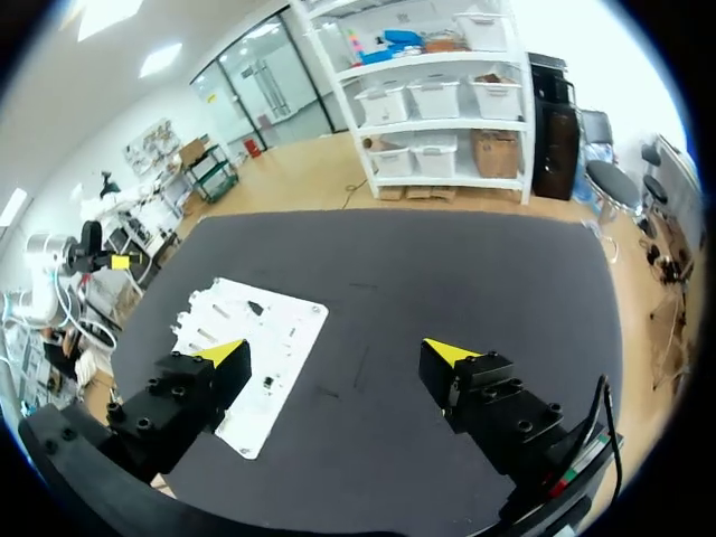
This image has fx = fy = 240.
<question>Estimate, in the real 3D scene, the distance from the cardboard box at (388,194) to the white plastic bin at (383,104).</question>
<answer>64 cm.</answer>
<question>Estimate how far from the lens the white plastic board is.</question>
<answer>34 cm.</answer>
